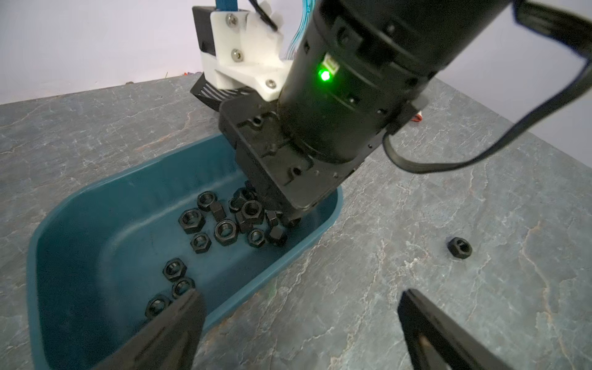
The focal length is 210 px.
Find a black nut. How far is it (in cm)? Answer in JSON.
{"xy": [225, 232], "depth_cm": 24.0}
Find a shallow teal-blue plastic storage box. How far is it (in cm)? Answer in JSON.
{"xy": [103, 243], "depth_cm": 21.4}
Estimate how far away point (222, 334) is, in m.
0.19
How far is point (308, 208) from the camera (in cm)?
9.6
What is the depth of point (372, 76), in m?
0.07
